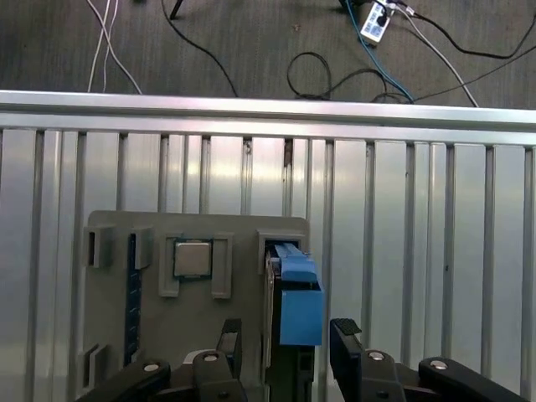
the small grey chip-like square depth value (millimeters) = 301
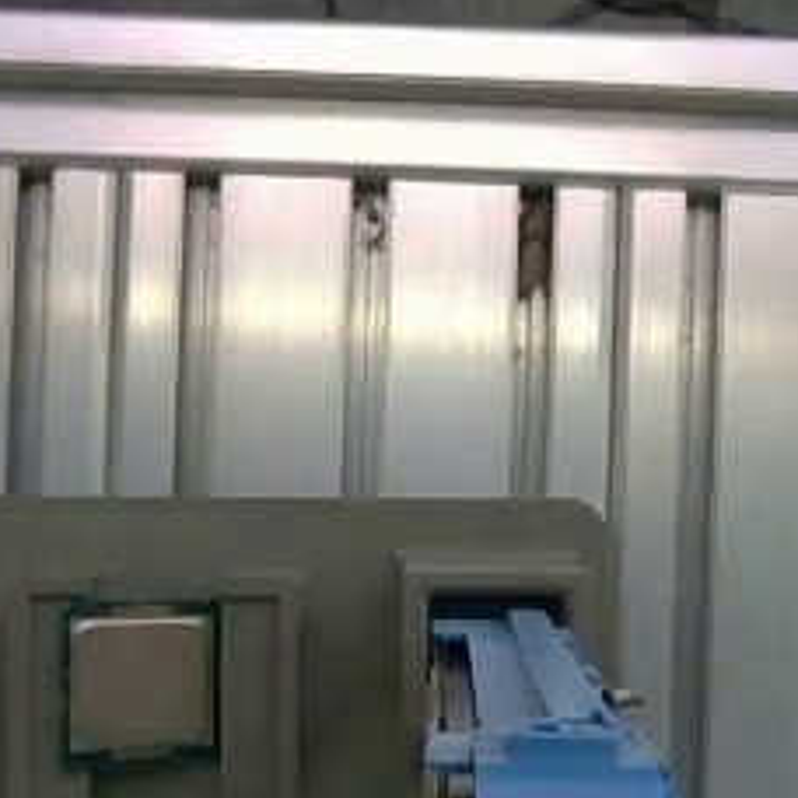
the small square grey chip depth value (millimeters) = 311
